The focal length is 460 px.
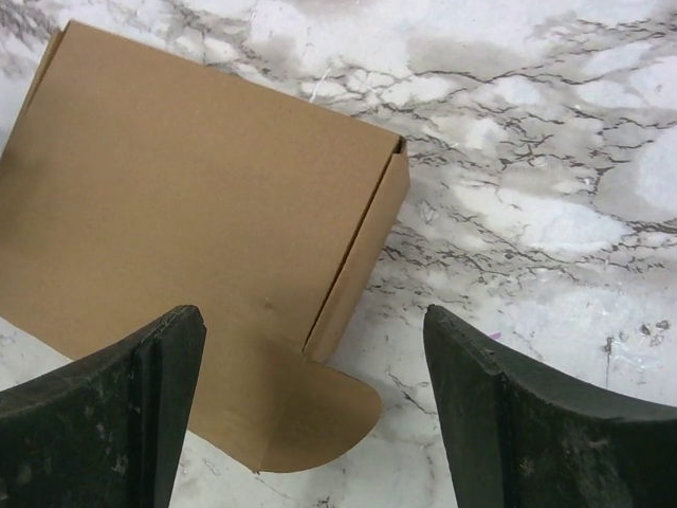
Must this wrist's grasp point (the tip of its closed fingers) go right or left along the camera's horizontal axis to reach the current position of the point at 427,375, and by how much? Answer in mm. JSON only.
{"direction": "right", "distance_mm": 51}

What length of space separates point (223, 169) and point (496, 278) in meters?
0.131

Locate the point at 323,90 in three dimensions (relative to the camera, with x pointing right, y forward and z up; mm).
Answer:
(-8, 241, 86)

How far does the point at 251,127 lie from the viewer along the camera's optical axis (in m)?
0.189

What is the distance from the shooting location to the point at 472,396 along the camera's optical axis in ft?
0.324

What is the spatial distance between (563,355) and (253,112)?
0.171 meters

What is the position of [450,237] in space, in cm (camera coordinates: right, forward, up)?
(5.3, 22.0, 0.8)

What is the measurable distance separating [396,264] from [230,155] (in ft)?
0.304

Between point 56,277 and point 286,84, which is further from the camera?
point 286,84

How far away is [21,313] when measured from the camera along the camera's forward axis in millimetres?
200

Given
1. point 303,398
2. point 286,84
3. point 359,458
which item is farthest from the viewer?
point 286,84

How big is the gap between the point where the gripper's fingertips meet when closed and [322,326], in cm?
2.7

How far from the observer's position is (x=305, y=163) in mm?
182

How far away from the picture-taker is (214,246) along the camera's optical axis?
0.608 feet

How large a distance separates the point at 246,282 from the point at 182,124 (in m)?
0.075

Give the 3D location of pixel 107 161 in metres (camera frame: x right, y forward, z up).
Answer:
(-0.103, 0.201, 0.041)

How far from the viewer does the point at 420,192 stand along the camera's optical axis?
22.5cm

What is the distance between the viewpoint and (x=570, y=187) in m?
0.211

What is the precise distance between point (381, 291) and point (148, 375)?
0.137 metres

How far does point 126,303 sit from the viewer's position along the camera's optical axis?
0.624ft

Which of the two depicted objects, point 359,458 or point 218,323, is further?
point 359,458

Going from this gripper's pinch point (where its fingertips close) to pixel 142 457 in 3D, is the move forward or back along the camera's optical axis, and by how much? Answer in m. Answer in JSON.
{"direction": "back", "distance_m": 0.049}

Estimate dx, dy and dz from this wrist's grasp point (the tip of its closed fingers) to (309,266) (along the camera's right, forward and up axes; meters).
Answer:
(-0.002, 0.027, 0.015)

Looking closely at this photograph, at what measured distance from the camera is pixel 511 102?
220 millimetres

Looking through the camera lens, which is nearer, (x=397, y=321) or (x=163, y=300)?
(x=163, y=300)

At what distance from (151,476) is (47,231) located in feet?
0.479

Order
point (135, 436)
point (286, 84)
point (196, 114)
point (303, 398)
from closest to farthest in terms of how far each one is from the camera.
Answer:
point (135, 436), point (303, 398), point (196, 114), point (286, 84)
